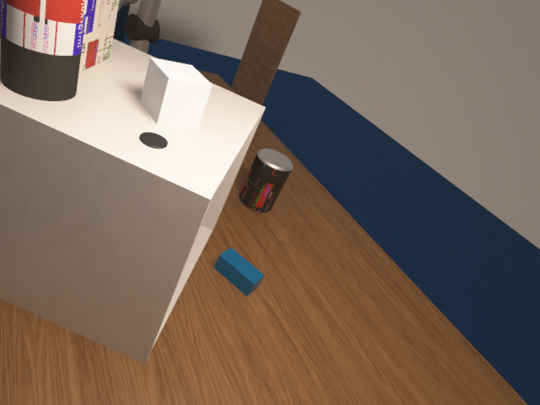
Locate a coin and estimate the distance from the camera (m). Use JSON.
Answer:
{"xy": [153, 140], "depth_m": 0.309}

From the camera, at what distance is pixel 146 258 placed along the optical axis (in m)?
0.316

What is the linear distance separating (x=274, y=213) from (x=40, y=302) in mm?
465

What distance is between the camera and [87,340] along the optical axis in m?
0.386

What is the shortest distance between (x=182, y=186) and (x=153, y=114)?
0.363 feet

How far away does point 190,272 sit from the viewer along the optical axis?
1.696 feet

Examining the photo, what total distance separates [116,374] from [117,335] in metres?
0.040

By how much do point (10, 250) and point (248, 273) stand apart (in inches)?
11.97

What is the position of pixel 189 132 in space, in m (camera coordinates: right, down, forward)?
(-0.079, -0.068, 0.353)

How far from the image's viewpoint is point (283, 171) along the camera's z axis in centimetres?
67.8

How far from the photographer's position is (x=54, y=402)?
327 millimetres

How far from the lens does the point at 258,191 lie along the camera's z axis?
2.291 feet

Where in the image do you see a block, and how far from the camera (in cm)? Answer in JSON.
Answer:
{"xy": [239, 272], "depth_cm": 53.2}

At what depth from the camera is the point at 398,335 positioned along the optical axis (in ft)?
2.008

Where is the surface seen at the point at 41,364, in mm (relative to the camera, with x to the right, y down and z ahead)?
(-229, 163, 348)

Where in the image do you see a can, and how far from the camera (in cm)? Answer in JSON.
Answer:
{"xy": [265, 180], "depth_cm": 68.5}

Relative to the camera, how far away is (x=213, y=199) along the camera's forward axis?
22.98 inches
